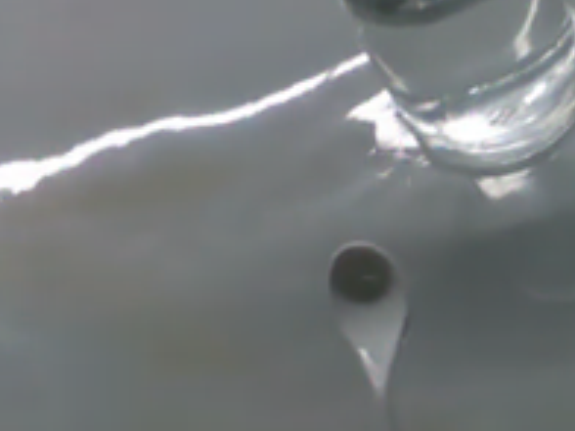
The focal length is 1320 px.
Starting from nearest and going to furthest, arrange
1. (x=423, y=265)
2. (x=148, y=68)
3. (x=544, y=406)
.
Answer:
(x=544, y=406), (x=423, y=265), (x=148, y=68)

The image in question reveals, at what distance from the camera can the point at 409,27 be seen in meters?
0.37

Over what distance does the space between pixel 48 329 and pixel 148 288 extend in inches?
1.47

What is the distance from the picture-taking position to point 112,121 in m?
0.50

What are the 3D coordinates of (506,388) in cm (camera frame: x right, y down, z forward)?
(6.5, 5.2, 38.9)

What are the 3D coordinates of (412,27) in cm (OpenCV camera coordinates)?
(3.5, -5.3, 37.2)

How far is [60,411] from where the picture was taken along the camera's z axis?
17.61 inches

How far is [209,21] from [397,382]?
0.17m

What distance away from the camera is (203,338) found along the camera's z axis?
44.0cm

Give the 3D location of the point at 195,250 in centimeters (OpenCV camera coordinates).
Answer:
(-3.1, 1.2, 45.9)

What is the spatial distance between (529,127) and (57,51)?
20.7 cm

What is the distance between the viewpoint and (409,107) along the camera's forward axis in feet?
1.36

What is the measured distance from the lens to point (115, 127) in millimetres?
502

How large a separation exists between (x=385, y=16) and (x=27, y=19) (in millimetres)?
222

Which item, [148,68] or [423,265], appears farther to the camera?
[148,68]

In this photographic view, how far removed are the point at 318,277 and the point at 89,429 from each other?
0.09 m

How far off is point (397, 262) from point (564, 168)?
2.44 inches

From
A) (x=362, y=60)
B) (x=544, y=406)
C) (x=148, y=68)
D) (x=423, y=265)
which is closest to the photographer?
(x=544, y=406)

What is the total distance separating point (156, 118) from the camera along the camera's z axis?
1.628ft

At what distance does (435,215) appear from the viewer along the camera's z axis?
429 millimetres

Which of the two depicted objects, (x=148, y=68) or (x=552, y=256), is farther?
(x=148, y=68)

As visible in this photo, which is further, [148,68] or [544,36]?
[148,68]

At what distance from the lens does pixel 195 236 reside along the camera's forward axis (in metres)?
0.46
